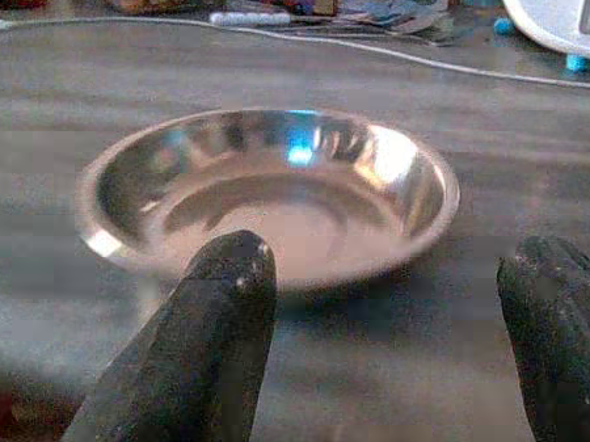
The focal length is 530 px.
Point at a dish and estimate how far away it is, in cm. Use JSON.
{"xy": [272, 190], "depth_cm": 23.9}
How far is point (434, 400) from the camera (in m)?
0.150
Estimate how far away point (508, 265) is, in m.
0.099
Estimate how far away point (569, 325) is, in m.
0.070
